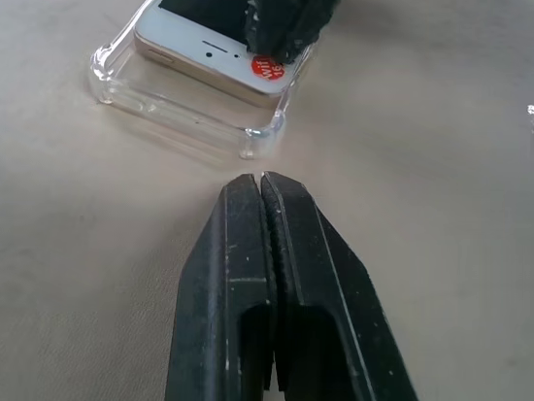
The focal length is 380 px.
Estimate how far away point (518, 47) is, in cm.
17.0
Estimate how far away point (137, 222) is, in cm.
9.8
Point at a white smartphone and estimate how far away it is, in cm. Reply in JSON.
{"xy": [205, 27], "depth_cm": 12.2}
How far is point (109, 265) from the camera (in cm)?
9.0
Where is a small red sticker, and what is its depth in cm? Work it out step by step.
Position in the image: (269, 68)
Edges: (252, 62), (282, 75)
Apparent span = sqrt((282 - 252)^2 + (75 - 62)^2) = 33 px
Actual span ≈ 1.0 cm
Depth = focal length * actual span / apparent span = 380 * 1.0 / 33 = 11.5 cm
